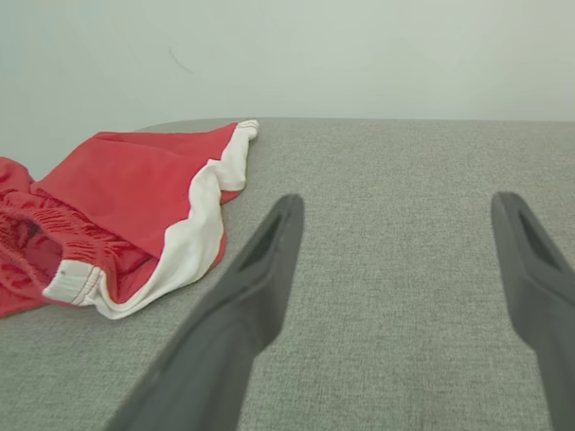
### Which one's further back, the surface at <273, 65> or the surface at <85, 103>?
The surface at <85, 103>.

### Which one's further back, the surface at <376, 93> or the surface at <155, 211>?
The surface at <376, 93>.

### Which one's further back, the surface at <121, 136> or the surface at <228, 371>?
The surface at <121, 136>.

